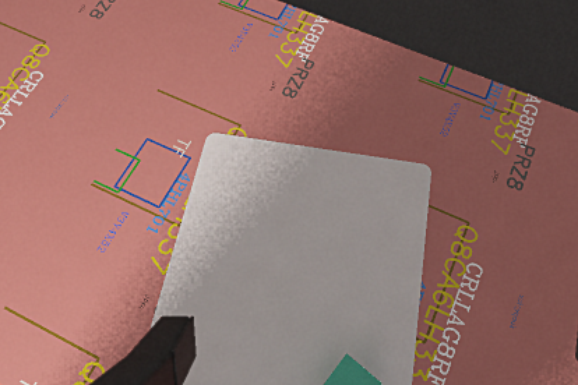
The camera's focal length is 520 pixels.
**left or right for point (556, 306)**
right

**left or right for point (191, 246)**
left

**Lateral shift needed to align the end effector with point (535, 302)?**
right 15.1cm

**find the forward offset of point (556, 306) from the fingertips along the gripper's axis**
28.1cm

